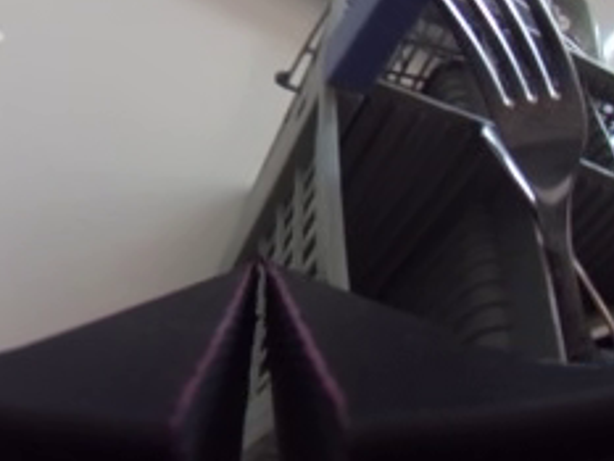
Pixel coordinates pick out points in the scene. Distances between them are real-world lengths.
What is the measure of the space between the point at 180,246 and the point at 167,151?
0.05 metres

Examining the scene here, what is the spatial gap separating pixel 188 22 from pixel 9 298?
0.20 metres

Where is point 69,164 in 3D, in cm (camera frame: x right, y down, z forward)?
(-10.0, -2.6, 23.7)

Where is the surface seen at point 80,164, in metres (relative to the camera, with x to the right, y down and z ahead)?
(-0.096, -0.026, 0.239)

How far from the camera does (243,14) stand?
35.4 cm

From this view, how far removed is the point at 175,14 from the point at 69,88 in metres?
0.10

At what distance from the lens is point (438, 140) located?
7.36 inches

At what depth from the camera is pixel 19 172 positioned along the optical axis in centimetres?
22.3

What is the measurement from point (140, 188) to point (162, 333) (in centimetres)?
18.6

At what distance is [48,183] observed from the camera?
8.92 inches

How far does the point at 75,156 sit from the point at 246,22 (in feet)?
0.52

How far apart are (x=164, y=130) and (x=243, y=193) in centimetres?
4.9

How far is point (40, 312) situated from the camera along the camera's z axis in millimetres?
195

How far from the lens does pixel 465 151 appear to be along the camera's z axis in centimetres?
18.9

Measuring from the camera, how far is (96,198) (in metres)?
0.23

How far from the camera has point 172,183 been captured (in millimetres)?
253

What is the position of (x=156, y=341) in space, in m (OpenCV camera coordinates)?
(-0.017, 0.013, 0.066)

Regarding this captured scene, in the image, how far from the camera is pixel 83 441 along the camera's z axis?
0.04 metres
